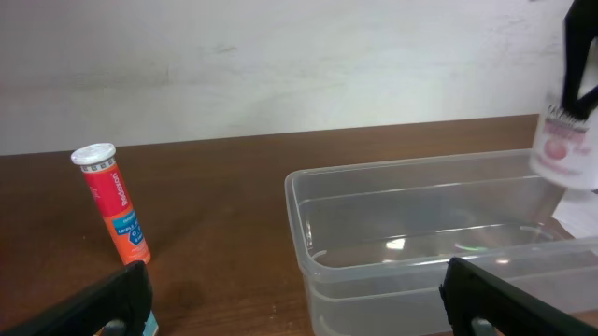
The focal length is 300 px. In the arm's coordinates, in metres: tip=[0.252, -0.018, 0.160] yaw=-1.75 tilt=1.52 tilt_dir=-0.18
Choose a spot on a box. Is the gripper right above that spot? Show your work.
Box: pixel (387, 216)
Going straight down, the gripper lands: below the image
Gap right in the image ~ 0.095 m
Gap up in the image ~ 0.208 m
Image right, in the arm's axes = (cos(yaw), sin(yaw)) = (cos(-1.75), sin(-1.75)) = (-0.178, -0.984)
Image up, in the arm's axes = (-sin(yaw), cos(yaw)) = (0.984, -0.178)
Move = gap right * image right + gap up * image up = 0.095 * (-0.178, -0.984) + 0.208 * (0.984, -0.178) = (0.188, -0.131) m
Target = tip + move = (0.252, -0.018) + (0.188, -0.131) = (0.440, -0.149) m
Distance to move = sqrt(0.188**2 + (-0.131)**2) = 0.229 m
Lined up (within 0.02 m)? 0.229 >= 0.02, so no
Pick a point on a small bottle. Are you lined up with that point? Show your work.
Small bottle: pixel (94, 157)
Going straight down, the gripper lands: below the image
Gap right in the image ~ -0.175 m
Gap up in the image ~ 0.161 m
Image right, in the arm's axes = (cos(yaw), sin(yaw)) = (cos(-1.75), sin(-1.75)) = (-0.178, -0.984)
Image up, in the arm's axes = (-sin(yaw), cos(yaw)) = (0.984, -0.178)
Move = gap right * image right + gap up * image up = -0.175 * (-0.178, -0.984) + 0.161 * (0.984, -0.178) = (0.190, 0.144) m
Target = tip + move = (0.252, -0.018) + (0.190, 0.144) = (0.442, 0.126) m
Distance to move = sqrt(0.190**2 + 0.144**2) = 0.238 m
Lined up (within 0.02 m)? 0.238 >= 0.02, so no
